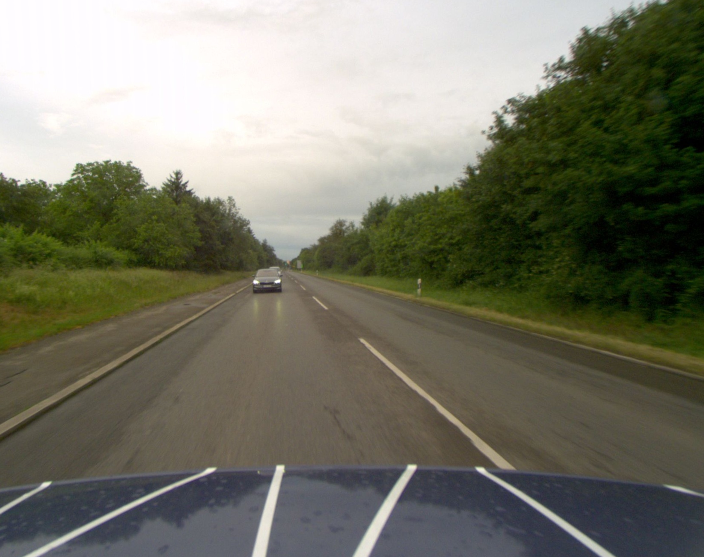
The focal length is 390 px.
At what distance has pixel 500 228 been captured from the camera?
65.7ft

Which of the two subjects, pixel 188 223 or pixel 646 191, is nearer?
pixel 646 191

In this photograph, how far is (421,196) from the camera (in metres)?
30.7

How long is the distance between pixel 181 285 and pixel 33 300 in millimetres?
15110

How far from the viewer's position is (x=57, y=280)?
1373cm

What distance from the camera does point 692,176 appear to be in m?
10.3

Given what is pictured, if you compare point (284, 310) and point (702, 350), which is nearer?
point (702, 350)

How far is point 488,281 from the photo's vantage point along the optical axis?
20062 millimetres

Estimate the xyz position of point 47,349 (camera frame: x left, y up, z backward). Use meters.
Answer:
(5.92, -1.39, -6.63)

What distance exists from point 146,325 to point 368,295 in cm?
1533

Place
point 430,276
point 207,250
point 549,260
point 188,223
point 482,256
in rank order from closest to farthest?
point 549,260
point 482,256
point 430,276
point 188,223
point 207,250

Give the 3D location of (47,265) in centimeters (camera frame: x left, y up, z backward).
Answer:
(1387, 58, -1545)

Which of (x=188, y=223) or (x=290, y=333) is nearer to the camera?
(x=290, y=333)

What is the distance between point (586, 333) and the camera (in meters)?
12.2

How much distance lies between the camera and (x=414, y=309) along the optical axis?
16.6 meters

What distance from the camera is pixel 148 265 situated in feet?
94.1

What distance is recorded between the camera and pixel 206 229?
4015 cm

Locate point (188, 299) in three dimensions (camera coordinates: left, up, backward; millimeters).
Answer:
(7946, -1012, -17682)

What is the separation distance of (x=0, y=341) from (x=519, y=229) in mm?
19420

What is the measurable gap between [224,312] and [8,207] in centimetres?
2122

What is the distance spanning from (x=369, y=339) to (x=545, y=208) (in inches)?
305

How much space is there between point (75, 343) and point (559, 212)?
44.3 feet

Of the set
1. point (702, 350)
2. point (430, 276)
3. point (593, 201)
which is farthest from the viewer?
point (430, 276)
